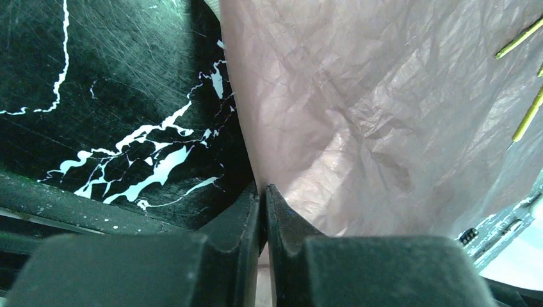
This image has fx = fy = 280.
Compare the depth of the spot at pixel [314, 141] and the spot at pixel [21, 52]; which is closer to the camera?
The spot at pixel [21, 52].

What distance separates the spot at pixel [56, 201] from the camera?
Around 0.122 meters.

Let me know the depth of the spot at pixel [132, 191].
Around 0.133 meters.

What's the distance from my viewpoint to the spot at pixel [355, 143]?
Around 0.185 meters.

